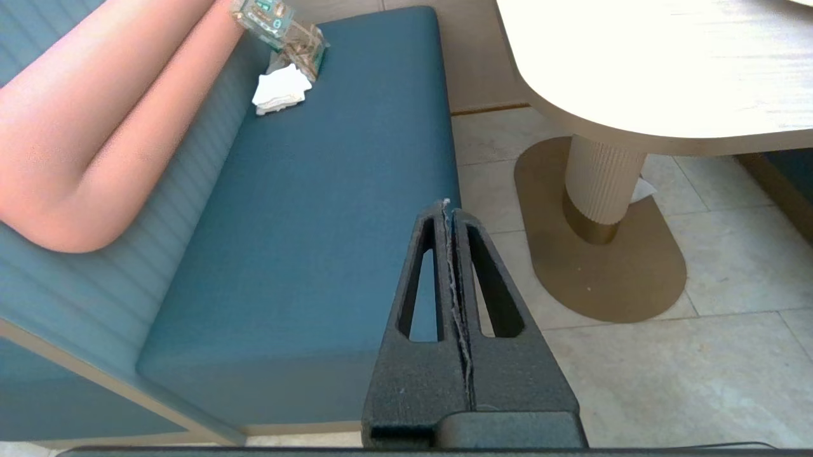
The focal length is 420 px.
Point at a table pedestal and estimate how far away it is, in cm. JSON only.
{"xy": [605, 251], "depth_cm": 116.1}
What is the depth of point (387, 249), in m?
0.697
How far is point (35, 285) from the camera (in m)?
0.512
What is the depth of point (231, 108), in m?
1.017
